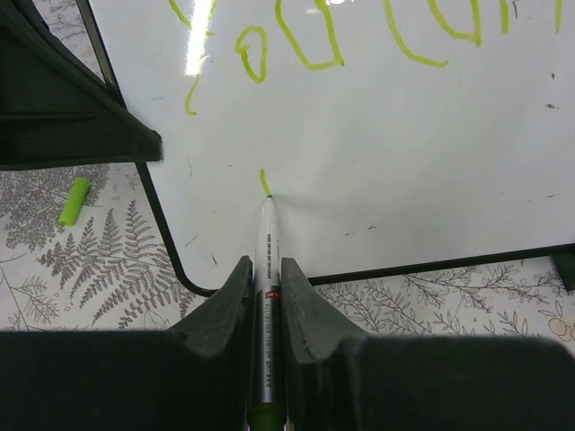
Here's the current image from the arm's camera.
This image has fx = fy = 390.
how far away is point (293, 215) from the camera in this shot
Options: 21.6 centimeters | 37.6 centimeters
21.6 centimeters
Am I right that point (514, 93) is closer to the camera than point (408, 222), or not?
Options: No | Yes
Yes
Which has more distance from the camera: point (482, 222) or point (471, 70)?
Options: point (482, 222) | point (471, 70)
point (482, 222)
Give me the depth of point (46, 109).
Options: 34.1 centimeters | 9.5 centimeters | 18.0 centimeters
18.0 centimeters
